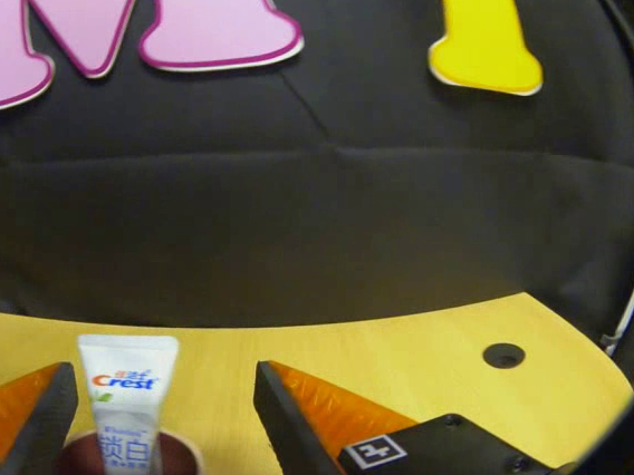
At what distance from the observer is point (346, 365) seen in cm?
35.9

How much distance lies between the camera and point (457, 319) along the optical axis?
0.436 m

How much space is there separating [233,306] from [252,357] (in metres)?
0.083

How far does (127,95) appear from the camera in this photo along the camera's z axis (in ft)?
0.914

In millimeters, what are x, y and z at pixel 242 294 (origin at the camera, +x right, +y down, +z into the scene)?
(-85, 78, 418)

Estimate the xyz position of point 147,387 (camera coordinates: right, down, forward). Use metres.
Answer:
(-0.066, 0.077, 0.133)

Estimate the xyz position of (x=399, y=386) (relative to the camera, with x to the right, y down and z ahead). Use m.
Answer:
(0.094, 0.157, 0.318)

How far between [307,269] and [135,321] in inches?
9.50

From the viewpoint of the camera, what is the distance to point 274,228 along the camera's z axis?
37.7 cm

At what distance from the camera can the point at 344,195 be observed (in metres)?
0.373

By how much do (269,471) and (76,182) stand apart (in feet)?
1.186

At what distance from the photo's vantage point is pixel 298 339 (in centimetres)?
41.2

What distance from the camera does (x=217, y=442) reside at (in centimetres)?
24.2

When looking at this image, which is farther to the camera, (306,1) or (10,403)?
(306,1)

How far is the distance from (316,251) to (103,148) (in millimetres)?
258

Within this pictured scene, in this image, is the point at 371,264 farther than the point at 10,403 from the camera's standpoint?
Yes

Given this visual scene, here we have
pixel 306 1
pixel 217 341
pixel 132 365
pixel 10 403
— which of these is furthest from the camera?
pixel 217 341

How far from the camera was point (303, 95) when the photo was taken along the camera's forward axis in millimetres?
318

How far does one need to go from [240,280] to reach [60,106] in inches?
11.57

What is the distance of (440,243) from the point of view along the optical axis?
425mm

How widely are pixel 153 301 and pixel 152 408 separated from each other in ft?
1.006

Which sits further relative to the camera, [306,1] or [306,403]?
[306,1]

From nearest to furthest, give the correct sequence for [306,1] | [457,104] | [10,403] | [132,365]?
[10,403] < [132,365] < [306,1] < [457,104]
